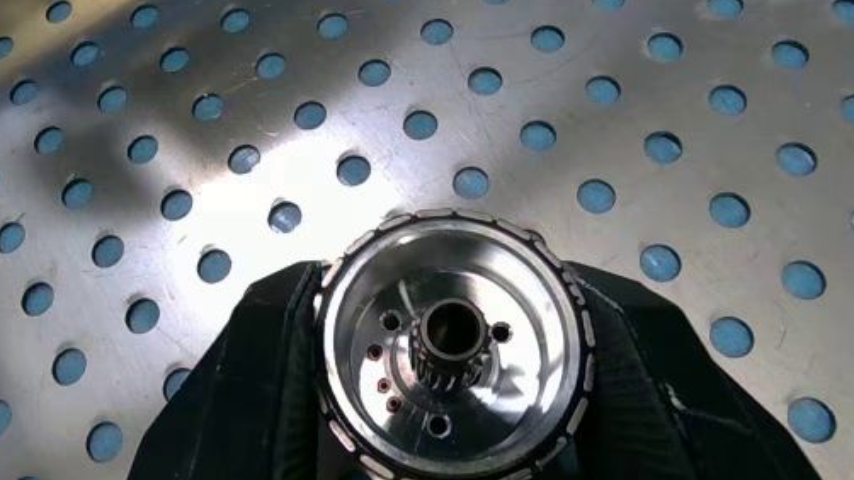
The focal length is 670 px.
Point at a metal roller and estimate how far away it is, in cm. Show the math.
Location: (449, 354)
Opposite edges: (322, 353), (589, 353)
Span in the image = 589 - 322 = 267 px
Real span: about 3.3 cm
Distance = focal length * real span / span in the image = 670 * 3.3 / 267 = 8.3 cm
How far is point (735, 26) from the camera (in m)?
0.121
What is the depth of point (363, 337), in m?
0.089
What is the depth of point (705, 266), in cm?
10.5
